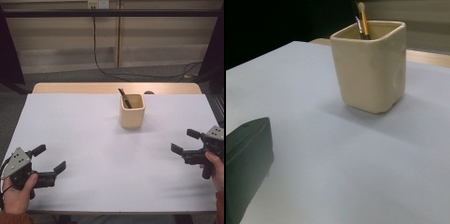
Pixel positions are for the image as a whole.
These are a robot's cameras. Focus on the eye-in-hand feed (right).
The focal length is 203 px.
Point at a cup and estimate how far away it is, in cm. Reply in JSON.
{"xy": [371, 65], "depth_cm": 24.3}
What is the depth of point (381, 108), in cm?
28.1
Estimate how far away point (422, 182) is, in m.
0.20
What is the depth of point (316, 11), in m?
1.19
